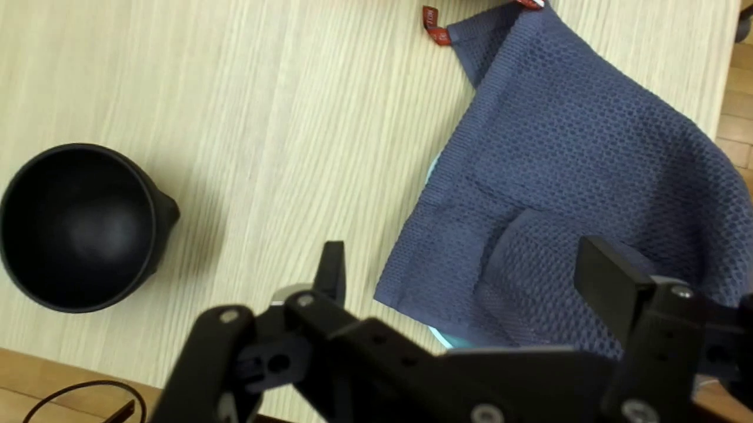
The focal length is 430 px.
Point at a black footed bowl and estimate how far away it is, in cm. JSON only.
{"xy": [79, 229], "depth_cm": 35.1}
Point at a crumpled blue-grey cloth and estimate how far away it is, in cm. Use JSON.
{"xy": [547, 159], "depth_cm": 31.3}
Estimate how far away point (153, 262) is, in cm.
30.8
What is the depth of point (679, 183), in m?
0.289
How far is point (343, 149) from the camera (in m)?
0.358
